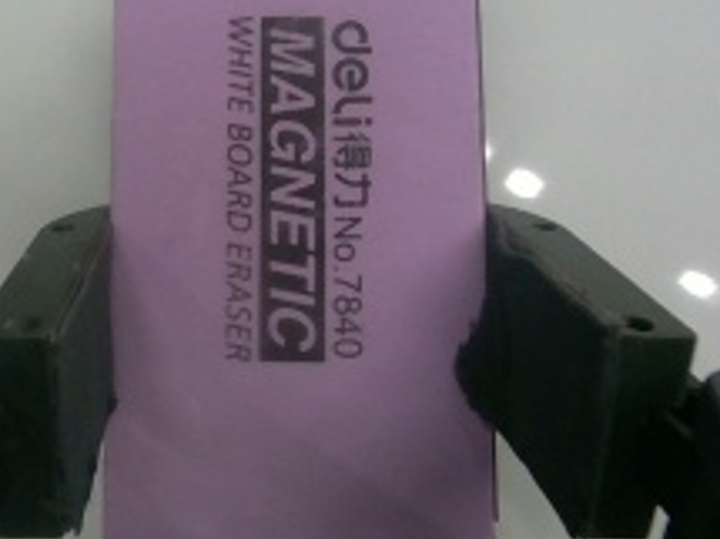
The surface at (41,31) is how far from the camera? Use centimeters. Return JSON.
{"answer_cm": 13.7}
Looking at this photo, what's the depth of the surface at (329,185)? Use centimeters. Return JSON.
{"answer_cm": 9.4}
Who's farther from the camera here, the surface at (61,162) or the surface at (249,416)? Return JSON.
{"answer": "surface at (61,162)"}
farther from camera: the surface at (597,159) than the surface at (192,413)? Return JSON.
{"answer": true}
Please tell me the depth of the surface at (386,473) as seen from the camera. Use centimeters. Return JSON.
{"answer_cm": 9.8}
